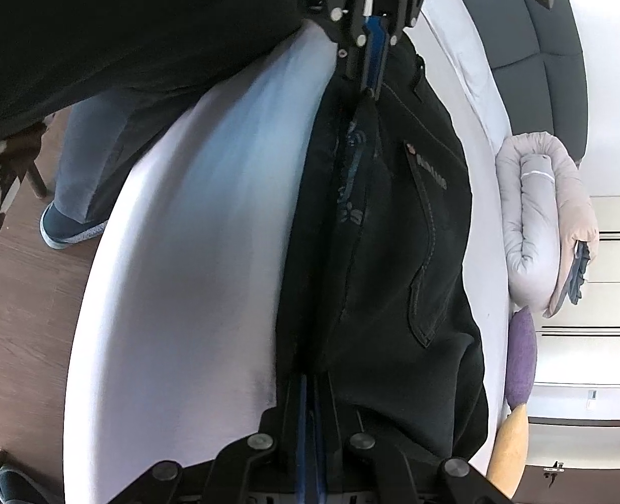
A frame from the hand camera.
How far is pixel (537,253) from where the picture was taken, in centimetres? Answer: About 94 cm.
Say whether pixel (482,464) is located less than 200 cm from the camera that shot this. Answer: Yes.
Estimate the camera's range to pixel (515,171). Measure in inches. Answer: About 44 in.
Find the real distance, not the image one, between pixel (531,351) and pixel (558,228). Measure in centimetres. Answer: About 52 cm.
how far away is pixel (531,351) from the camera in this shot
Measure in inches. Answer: About 39 in.
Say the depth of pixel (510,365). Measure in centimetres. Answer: About 100 cm.
